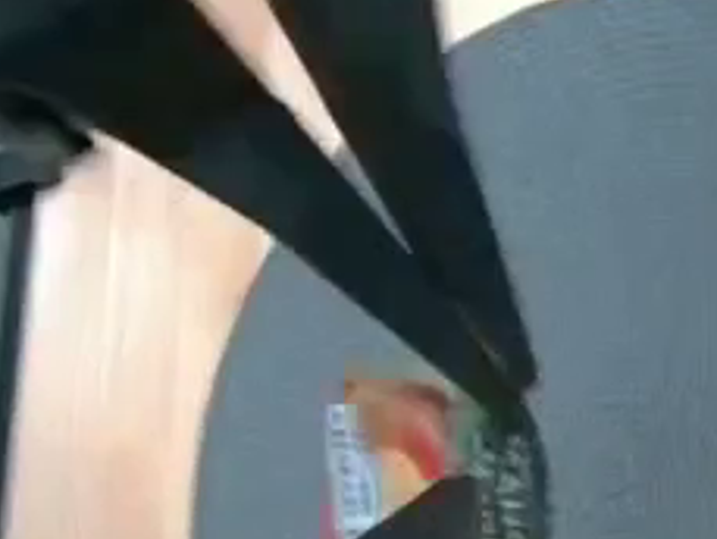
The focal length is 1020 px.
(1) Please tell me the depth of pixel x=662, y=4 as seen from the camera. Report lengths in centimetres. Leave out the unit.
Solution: 36.5
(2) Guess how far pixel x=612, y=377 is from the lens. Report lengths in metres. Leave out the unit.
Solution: 0.329
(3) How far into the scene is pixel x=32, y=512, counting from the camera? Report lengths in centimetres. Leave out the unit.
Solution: 49.2
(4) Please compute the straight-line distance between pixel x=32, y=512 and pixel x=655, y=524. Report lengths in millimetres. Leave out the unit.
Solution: 303
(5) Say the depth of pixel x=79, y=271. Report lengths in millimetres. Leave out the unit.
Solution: 526
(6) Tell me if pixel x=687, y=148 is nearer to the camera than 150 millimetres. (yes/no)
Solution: No
